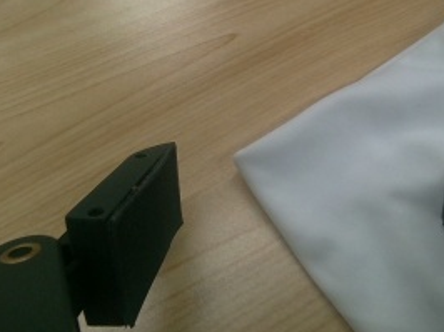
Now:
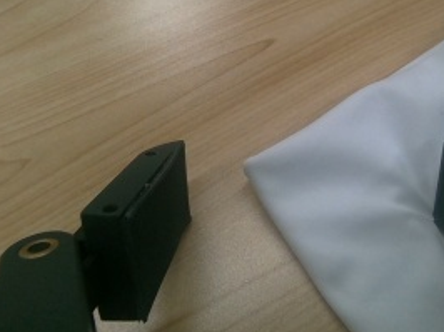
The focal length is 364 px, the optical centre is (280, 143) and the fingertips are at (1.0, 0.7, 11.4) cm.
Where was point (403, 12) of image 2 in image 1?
[359, 10]
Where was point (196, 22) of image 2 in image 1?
[164, 16]
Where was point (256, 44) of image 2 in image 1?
[220, 37]
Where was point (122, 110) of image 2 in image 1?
[92, 98]
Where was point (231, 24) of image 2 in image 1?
[197, 18]
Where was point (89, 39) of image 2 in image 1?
[61, 30]
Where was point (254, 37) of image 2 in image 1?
[219, 31]
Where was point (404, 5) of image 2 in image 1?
[362, 4]
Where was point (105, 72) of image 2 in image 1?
[77, 62]
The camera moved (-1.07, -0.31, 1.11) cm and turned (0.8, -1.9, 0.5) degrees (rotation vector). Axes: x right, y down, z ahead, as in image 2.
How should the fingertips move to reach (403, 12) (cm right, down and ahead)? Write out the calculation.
Match in image 1: (359, 10)
Lens distortion: small
Without the rotation = (359, 10) rotated by (-0.8, 1.9, -0.5) degrees = (370, 14)
Disparity in x = 370 - 403 = -33 px
Pixels from centre = 370 - 280 = 90 px
Depth = (focal length * move right - pixels from centre * move ahead) / disparity = (364 * (-1.07) - 90 * 1.11) / (-33) = (-389.48 - 99.9) / (-33) = -489.38 / (-33) = 14.8 cm
Right of the camera = (x - centre x) * depth / focal length = (403 - 280) * 14.8 / 364 = 5.0 cm
Down from the camera = (y - centre y) * depth / focal length = (12 - 143) * 14.8 / 364 = -5.3 cm
Offset = (right, down, depth) - fingertips = (5.0, -5.3, 14.8) - (1.0, 0.7, 11.4) = (4.0, -6.0, 3.4) cm
Between the fingers? no
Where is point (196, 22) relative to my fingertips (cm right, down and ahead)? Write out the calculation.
Match in image 1: (164, 16)
Lens distortion: small
Without the rotation = (164, 16) rotated by (-0.8, 1.9, -0.5) degrees = (177, 24)
Disparity in x = 177 - 196 = -19 px
Pixels from centre = 177 - 280 = -103 px
Depth = (focal length * move right - pixels from centre * move ahead) / disparity = (364 * (-1.07) - (-103) * 1.11) / (-19) = (-389.48 - (-114.33)) / (-19) = -275.15 / (-19) = 14.5 cm
Right of the camera = (x - centre x) * depth / focal length = (196 - 280) * 14.5 / 364 = -3.3 cm
Down from the camera = (y - centre y) * depth / focal length = (22 - 143) * 14.5 / 364 = -4.8 cm
Offset = (right, down, depth) - fingertips = (-3.3, -4.8, 14.5) - (1.0, 0.7, 11.4) = (-4.3, -5.5, 3.1) cm
Between the fingers? no
